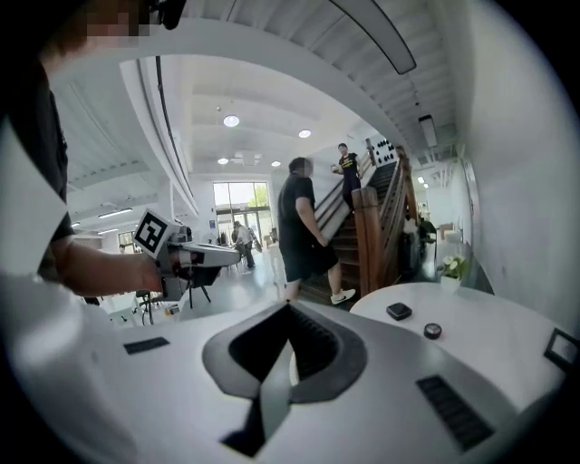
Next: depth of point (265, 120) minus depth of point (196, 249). About 3.93 m further away.
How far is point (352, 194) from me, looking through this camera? Depth: 1.02 m.
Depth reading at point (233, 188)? The depth is 6.45 m.
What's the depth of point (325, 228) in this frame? The camera is 2.64 m from point (325, 228).
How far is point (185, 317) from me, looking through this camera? It's roughly 1.56 m from the lens.
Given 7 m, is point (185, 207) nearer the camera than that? Yes.
